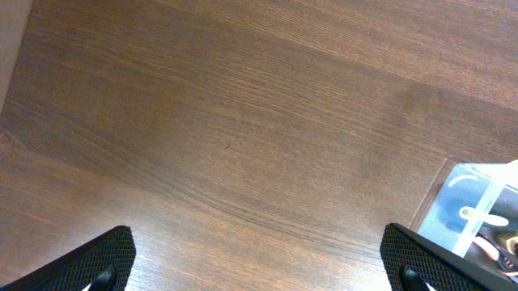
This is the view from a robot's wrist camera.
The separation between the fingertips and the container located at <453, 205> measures 15.3 inches.
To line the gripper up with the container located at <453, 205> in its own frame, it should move 10.7 inches right and 6.5 inches down.
